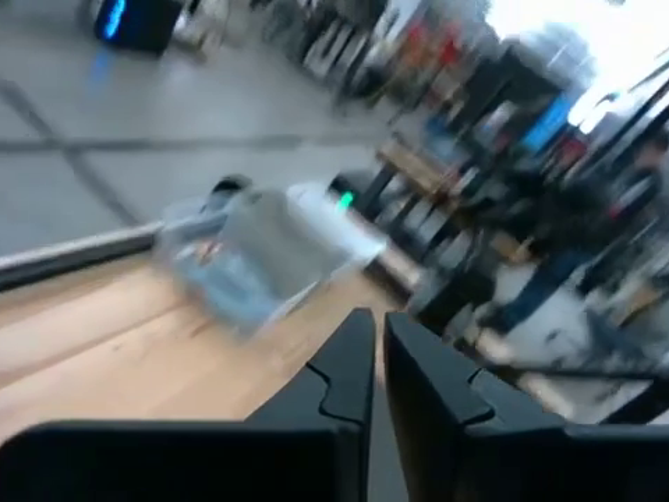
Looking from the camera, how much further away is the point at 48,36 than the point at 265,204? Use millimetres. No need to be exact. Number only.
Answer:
1925
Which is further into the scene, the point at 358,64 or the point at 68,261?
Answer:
point at 358,64
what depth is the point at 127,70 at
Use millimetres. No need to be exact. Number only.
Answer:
2940
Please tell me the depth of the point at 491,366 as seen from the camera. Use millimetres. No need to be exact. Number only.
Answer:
857
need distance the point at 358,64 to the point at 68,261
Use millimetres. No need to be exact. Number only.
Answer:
4194
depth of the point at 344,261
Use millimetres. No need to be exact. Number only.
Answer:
788
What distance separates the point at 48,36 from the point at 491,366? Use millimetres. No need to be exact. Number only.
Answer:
3100
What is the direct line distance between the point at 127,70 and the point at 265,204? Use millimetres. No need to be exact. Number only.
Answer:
2714
